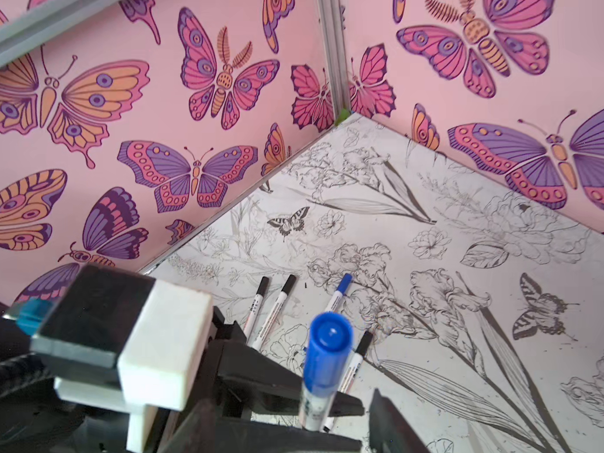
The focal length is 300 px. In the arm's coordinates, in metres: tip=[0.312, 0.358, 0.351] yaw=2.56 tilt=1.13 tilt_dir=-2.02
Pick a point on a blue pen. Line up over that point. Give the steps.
Blue pen: at (311, 406)
Going straight down, the gripper lands at: (322, 440)
Offset right in the picture ≈ 0.002 m
Offset up in the picture ≈ 0.008 m
Picture right, in the arm's axes = (cos(yaw), sin(yaw)) = (cos(2.56), sin(2.56)) = (-0.836, 0.549)
Picture up, in the arm's axes = (-sin(yaw), cos(yaw)) = (-0.549, -0.836)
Move = offset right * picture right + offset up * picture up = 0.002 * (-0.836, 0.549) + 0.008 * (-0.549, -0.836) = (-0.006, -0.006) m
Target = tip + move = (0.312, 0.358) + (-0.006, -0.006) = (0.306, 0.352) m
Distance to move = sqrt((-0.006)^2 + (-0.006)^2) = 0.008 m
Lined up before the move (within 0.02 m)? 0.008 < 0.02, so yes
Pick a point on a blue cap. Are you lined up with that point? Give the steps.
Blue cap: at (322, 355)
Going straight down, the gripper lands at: (322, 440)
Offset right in the picture ≈ 0.014 m
Offset up in the picture ≈ 0.012 m
Picture right, in the arm's axes = (cos(yaw), sin(yaw)) = (cos(2.56), sin(2.56)) = (-0.836, 0.549)
Picture up, in the arm's axes = (-sin(yaw), cos(yaw)) = (-0.549, -0.836)
Move = offset right * picture right + offset up * picture up = 0.014 * (-0.836, 0.549) + 0.012 * (-0.549, -0.836) = (-0.018, -0.002) m
Target = tip + move = (0.312, 0.358) + (-0.018, -0.002) = (0.294, 0.356) m
Distance to move = sqrt((-0.018)^2 + (-0.002)^2) = 0.018 m
Lined up (within 0.02 m)? 0.018 < 0.02, so yes
